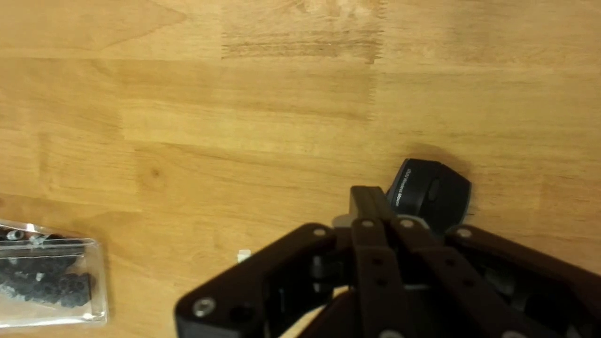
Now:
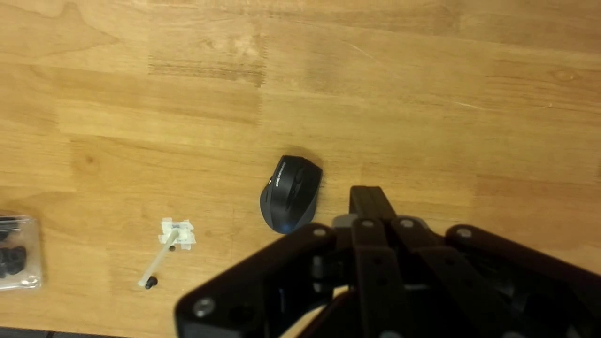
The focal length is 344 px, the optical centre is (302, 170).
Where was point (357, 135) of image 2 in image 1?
[537, 131]
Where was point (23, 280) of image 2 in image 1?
[87, 314]
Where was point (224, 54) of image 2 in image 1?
[322, 19]
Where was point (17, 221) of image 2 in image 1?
[83, 245]
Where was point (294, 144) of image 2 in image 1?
[425, 149]
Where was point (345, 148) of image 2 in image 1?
[514, 152]
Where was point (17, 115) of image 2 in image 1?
[82, 121]
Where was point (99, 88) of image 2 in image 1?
[164, 82]
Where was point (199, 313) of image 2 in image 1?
on the gripper
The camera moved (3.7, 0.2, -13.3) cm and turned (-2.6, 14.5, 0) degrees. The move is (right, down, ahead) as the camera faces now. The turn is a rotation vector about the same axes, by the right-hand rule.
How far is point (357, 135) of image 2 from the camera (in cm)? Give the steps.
Same point in image 1: (537, 131)
Lens distortion: small
With the camera's turn undone = (537, 131) rotated by (2.6, -14.5, 0) degrees = (427, 121)
Disparity in x = 427 - 357 = 70 px
Pixels from centre = 427 - 302 = 125 px
Depth = (focal length × move right - pixels from centre × move ahead) / disparity = (344 × 3.7 - 125 × (-13.3)) / 70 = (1272.8 - (-1662.5)) / 70 = 2935.3 / 70 = 41.9 cm
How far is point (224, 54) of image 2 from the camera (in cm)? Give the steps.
Same point in image 1: (322, 19)
Lens distortion: small
With the camera's turn undone = (322, 19) rotated by (2.6, -14.5, 0) degrees = (234, -3)
Disparity in y = -3 - 54 = -57 px
Pixels from centre = -3 - 170 = -173 px
Depth = (focal length × move down - pixels from centre × move ahead) / disparity = (344 × 0.2 - (-173) × (-13.3)) / (-57) = (68.8 - 2300.9) / (-57) = -2232.1 / (-57) = 39.2 cm
